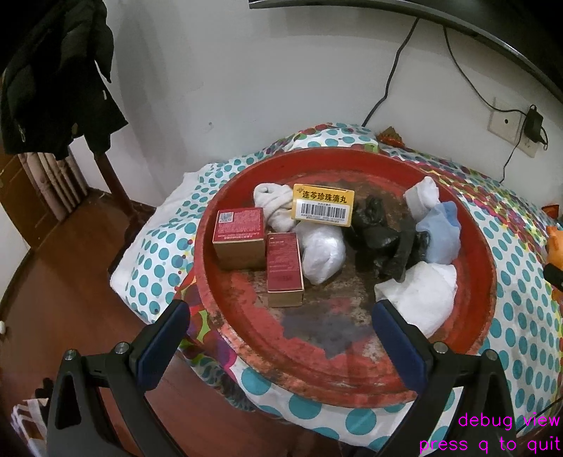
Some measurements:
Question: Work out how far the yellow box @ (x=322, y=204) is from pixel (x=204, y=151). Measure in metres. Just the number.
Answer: 0.641

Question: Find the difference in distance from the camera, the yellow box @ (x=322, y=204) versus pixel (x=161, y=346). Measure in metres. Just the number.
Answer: 0.100

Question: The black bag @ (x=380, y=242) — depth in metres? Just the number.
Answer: 0.161

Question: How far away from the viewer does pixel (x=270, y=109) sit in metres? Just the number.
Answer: 0.480

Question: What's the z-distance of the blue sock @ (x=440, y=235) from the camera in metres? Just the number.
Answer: 0.164

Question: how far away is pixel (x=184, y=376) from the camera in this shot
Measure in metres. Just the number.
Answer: 0.656

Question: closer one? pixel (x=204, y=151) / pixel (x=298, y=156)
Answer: pixel (x=298, y=156)

